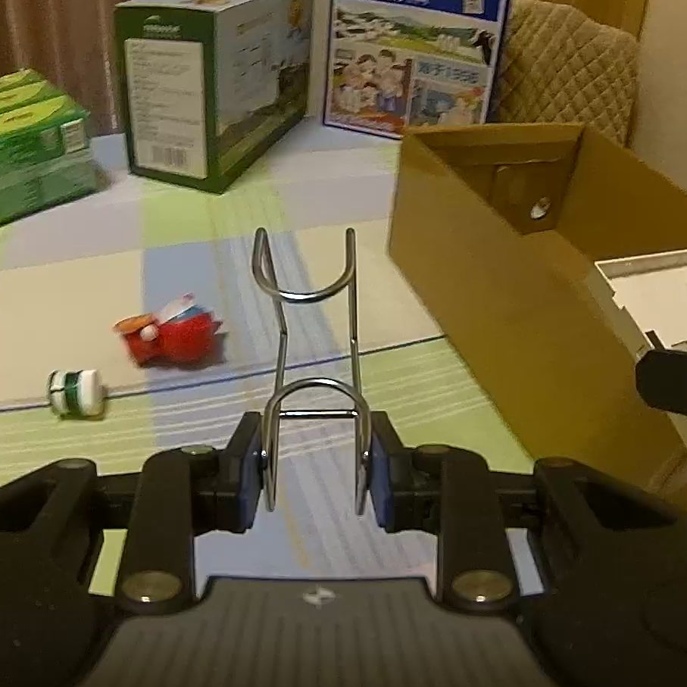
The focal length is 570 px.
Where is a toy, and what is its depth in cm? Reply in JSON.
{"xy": [179, 333], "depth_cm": 38.2}
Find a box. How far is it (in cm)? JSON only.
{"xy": [213, 56], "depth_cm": 50.4}
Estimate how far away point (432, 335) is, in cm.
44.9
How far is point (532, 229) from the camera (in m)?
0.57
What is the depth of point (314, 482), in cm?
33.6
